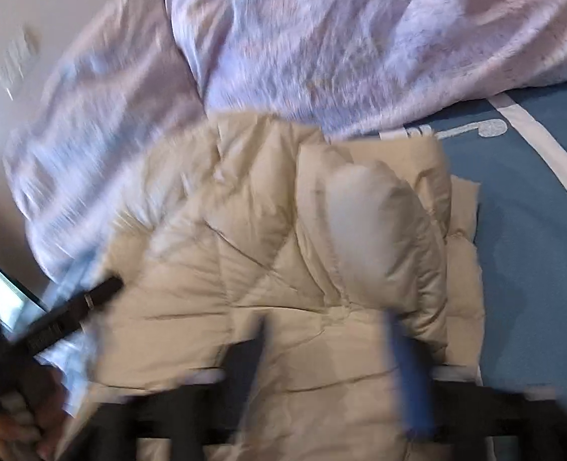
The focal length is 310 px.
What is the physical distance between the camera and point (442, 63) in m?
0.238

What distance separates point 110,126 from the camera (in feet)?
1.324

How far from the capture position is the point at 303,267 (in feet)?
0.440

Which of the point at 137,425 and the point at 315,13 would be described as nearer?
the point at 137,425

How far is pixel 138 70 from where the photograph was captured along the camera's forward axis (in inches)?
14.73

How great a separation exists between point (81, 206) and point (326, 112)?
48.5 cm

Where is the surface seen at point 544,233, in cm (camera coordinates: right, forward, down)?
(16.2, 14.3, 0.0)

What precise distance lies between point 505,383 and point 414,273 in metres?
0.085

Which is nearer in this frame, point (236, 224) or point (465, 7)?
point (236, 224)

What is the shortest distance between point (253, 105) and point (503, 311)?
326mm

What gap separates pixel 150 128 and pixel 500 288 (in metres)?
0.460

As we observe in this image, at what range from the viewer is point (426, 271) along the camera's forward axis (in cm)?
10.1

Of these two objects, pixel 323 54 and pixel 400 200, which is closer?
pixel 400 200

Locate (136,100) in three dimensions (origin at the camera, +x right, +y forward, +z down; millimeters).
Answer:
(-217, 385, -185)

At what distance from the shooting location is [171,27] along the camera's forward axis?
1.172 feet

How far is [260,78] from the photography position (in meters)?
0.315

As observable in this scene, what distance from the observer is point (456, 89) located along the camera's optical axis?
0.799 ft

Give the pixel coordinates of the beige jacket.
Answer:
(310, 264)
